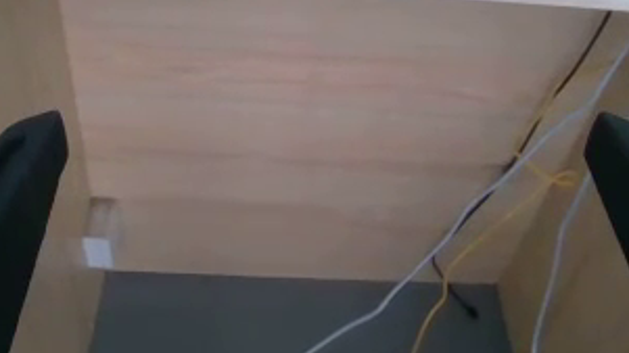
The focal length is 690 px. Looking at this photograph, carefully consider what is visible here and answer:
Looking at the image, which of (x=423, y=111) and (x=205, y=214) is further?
(x=205, y=214)

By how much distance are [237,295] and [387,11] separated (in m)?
0.603

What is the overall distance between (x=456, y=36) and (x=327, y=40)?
16.7 centimetres

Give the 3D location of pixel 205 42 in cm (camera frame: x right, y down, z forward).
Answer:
(-14.0, -17.1, 88.2)

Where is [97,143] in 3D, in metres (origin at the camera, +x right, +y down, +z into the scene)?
(-0.318, -0.048, 0.997)

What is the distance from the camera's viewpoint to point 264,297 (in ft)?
4.067

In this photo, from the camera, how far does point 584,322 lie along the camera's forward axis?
1.019m

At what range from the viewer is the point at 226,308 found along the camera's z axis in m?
1.221

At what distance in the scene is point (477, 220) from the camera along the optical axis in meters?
1.171

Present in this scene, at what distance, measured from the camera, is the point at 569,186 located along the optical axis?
1.066 m

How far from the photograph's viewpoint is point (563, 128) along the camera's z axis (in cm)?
101.3

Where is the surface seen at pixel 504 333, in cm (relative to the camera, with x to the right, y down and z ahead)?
(33.5, 27.9, 125.7)

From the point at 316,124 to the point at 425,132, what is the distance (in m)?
0.160

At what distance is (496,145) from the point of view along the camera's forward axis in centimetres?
104.8

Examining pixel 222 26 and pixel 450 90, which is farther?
pixel 450 90

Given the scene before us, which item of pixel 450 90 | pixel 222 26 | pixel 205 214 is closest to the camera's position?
pixel 222 26

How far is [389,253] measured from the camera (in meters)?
1.230

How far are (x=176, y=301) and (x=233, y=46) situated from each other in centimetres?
52.5

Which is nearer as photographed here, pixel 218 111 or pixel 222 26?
pixel 222 26

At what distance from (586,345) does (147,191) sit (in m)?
0.689

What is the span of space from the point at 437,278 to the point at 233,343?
388 mm

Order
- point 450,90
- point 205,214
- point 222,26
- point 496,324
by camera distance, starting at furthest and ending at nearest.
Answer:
1. point 496,324
2. point 205,214
3. point 450,90
4. point 222,26

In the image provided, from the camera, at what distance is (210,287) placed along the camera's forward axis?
1.240 metres
